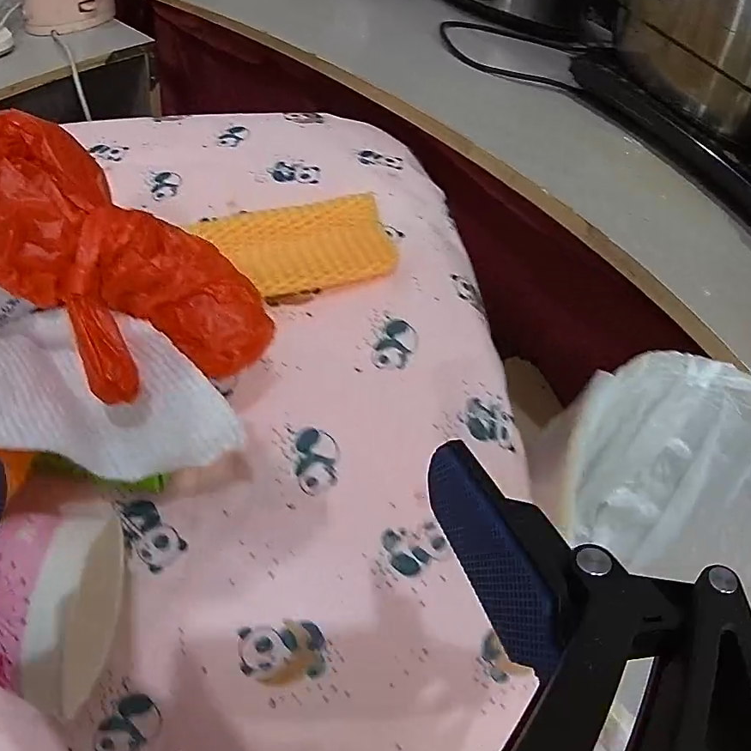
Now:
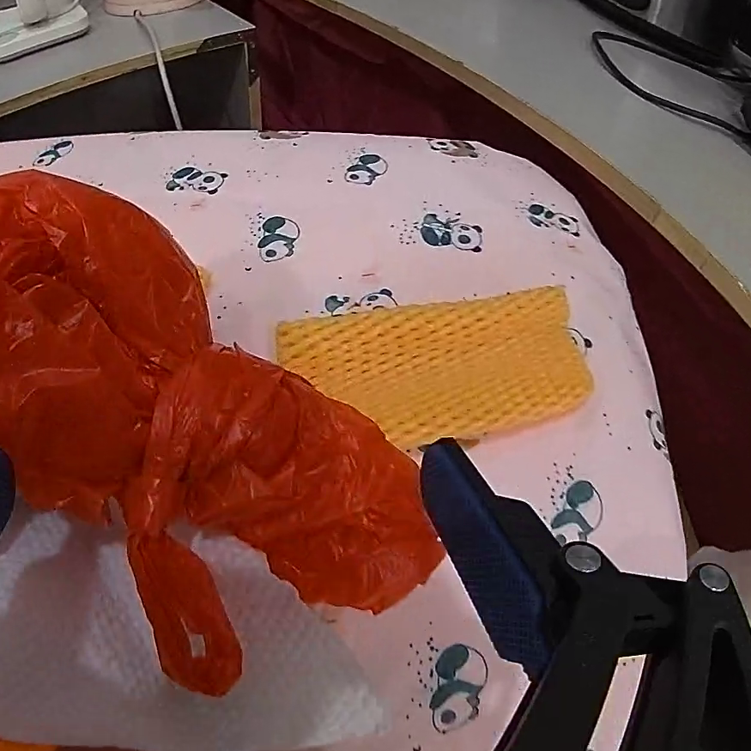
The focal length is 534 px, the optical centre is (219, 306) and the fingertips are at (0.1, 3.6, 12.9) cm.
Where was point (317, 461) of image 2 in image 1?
[170, 256]
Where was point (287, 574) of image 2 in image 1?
[165, 329]
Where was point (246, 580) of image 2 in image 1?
[142, 336]
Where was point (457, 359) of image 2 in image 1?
[290, 243]
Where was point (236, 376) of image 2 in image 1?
[128, 216]
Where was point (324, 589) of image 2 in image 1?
[185, 336]
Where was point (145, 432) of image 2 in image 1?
[77, 240]
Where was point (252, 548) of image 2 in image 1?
[144, 319]
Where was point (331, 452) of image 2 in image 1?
[183, 252]
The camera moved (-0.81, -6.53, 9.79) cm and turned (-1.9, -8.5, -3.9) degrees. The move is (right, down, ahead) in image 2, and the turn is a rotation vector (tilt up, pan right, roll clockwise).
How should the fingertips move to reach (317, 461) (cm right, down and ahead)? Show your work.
Same point in image 1: (170, 256)
Lens distortion: small
With the camera's turn undone = (170, 256) rotated by (1.9, 8.5, 3.9) degrees = (253, 238)
Shift in y = 238 - 461 = -223 px
Pixels from centre = 238 - 306 = -68 px
Depth = (focal length * move down - pixels from centre * move ahead) / shift = (534 * (-6.53) - (-68) * 9.79) / (-223) = (-3487.02 - (-665.72)) / (-223) = -2821.3 / (-223) = 12.7 cm
Right of the camera ≈ 2.4 cm
Down from the camera ≈ 3.8 cm
Offset = (right, down, depth) - fingertips = (2.4, 3.8, 12.7) - (0.1, 3.6, 12.9) = (2.3, 0.2, -0.2) cm
Between the fingers? maybe
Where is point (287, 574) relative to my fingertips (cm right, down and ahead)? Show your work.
Same point in image 1: (165, 329)
Lens distortion: too large to triangulate
Estimated depth ≈ 11.9 cm
Right of the camera ≈ 1.7 cm
Down from the camera ≈ 6.6 cm
Offset = (right, down, depth) - fingertips = (1.7, 6.6, 11.9) - (0.1, 3.6, 12.9) = (1.6, 3.0, -1.0) cm
Between the fingers? no
